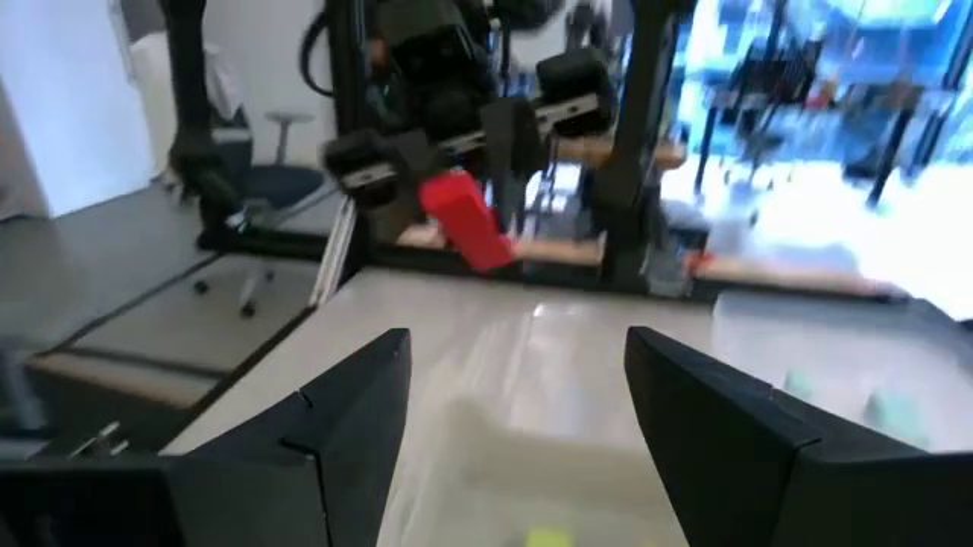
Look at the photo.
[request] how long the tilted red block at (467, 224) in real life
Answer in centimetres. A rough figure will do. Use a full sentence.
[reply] Based on the photo, the length of the tilted red block at (467, 224) is estimated at 6 cm.
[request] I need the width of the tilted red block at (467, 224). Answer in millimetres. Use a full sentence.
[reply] The breadth of the tilted red block at (467, 224) is about 28 mm.
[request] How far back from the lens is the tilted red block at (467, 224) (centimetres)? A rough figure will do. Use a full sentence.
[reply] Relative to the camera, the tilted red block at (467, 224) sits at a depth of 25 cm.
